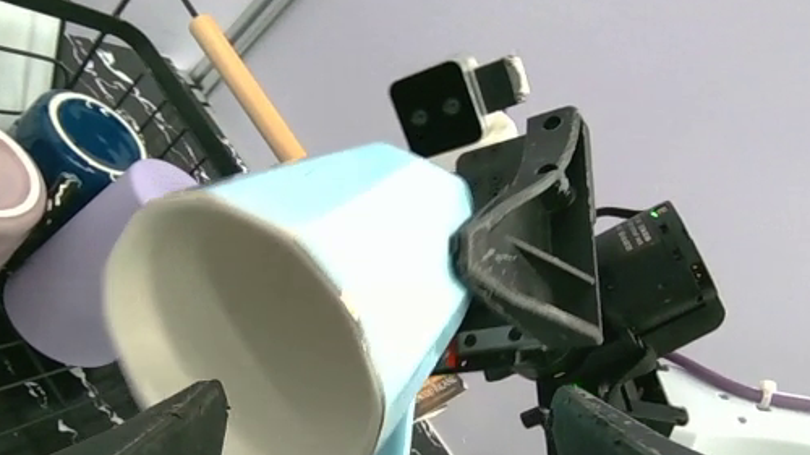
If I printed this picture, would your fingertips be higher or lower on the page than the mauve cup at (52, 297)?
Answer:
Lower.
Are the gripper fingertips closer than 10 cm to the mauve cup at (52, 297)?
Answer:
No.
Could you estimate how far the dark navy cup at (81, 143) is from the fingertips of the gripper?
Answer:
35.3 cm.
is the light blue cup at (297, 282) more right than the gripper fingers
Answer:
No.
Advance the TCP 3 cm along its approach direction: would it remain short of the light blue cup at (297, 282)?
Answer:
No.
